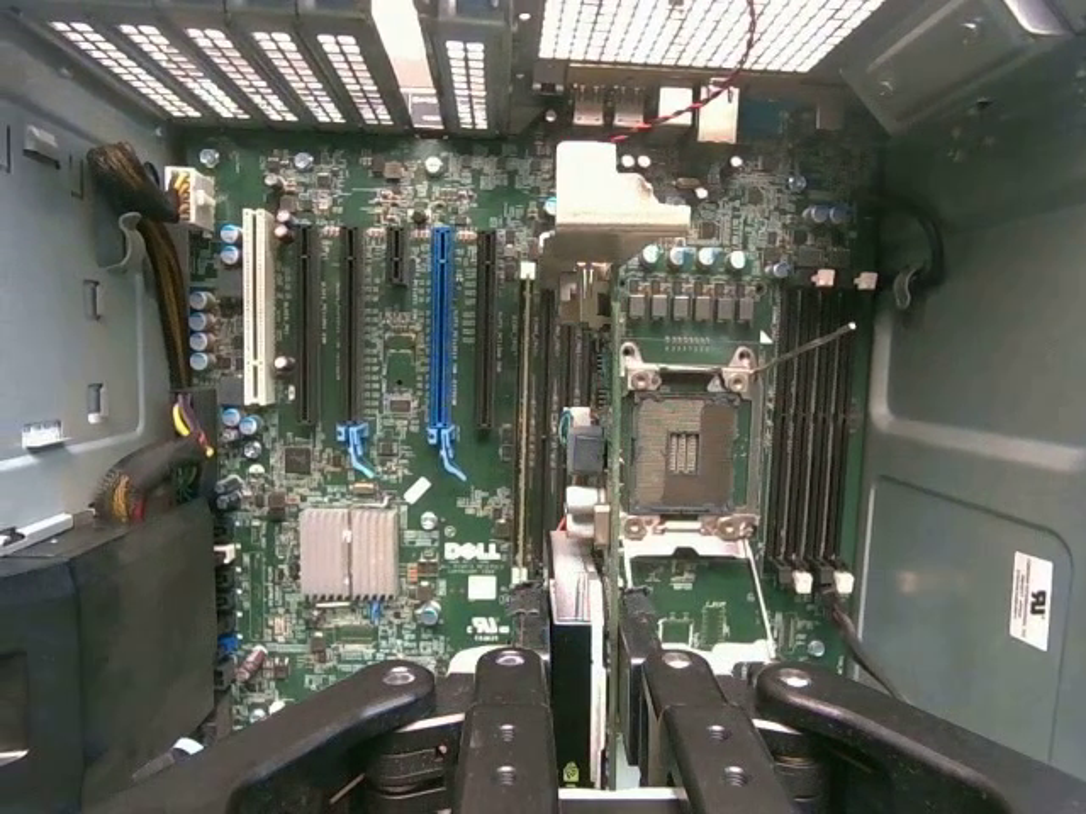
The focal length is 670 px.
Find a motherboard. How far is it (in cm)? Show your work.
Location: (416, 394)
Endpoints: (218, 428), (862, 391)
Span in pixels = sqrt((862 - 218)**2 + (428 - 391)**2) = 645 px
True span ~ 30.7 cm
Depth = focal length * true span / span in pixels = 670 * 30.7 / 645 = 31.9 cm
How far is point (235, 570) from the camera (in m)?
0.32
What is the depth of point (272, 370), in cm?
30.3
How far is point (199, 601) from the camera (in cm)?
27.7
